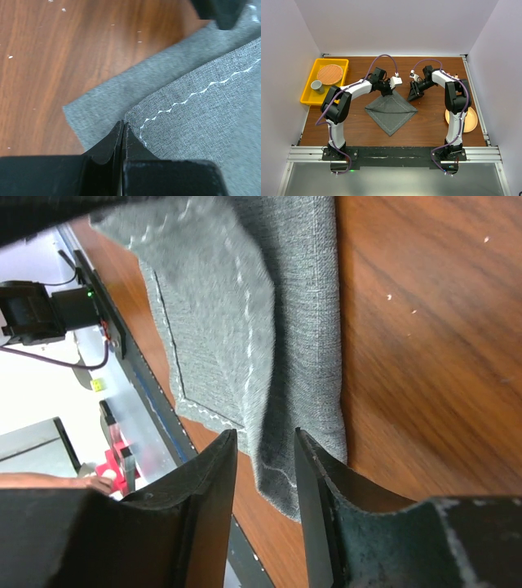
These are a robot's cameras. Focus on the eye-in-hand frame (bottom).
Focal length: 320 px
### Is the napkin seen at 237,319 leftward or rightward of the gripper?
left

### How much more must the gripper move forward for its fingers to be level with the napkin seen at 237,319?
83 mm

